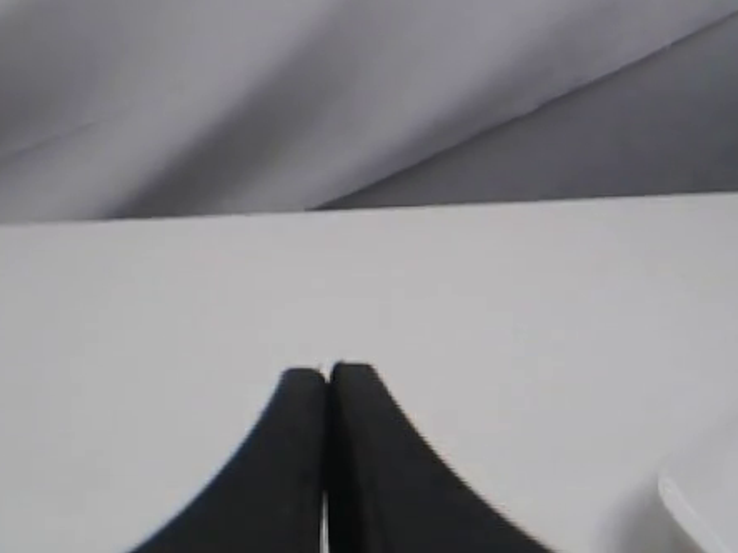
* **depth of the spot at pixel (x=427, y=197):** 56.7 cm.
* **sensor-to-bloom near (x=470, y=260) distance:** No bloom in view.
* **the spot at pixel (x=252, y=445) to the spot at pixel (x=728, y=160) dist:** 57.5 cm.
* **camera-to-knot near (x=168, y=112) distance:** Not in this picture.
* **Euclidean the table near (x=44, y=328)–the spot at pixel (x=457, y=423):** 19.5 cm.
